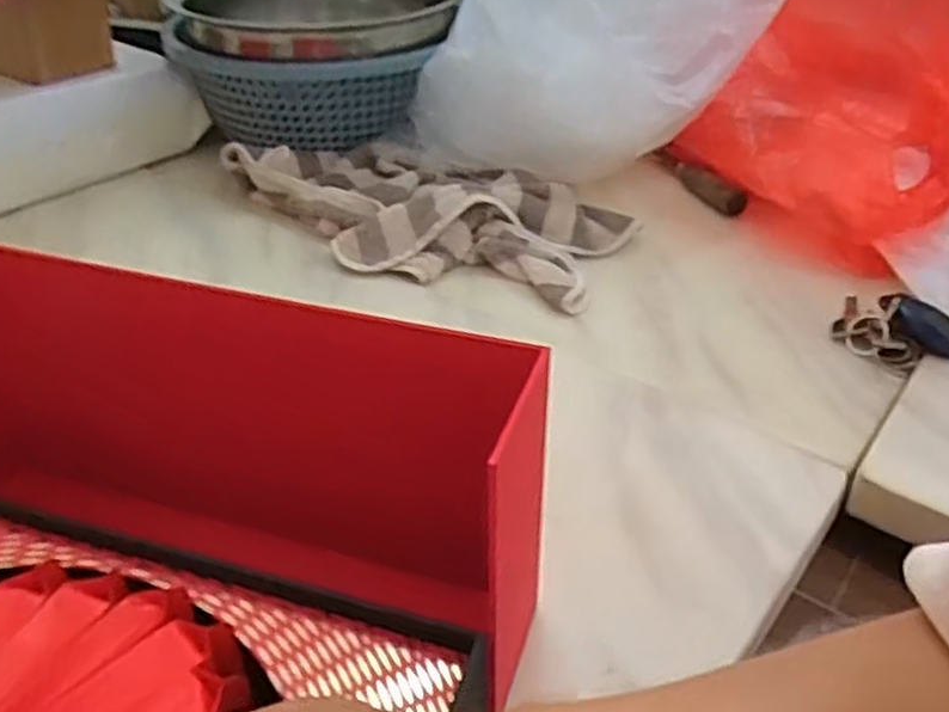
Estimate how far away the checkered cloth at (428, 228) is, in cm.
72.6
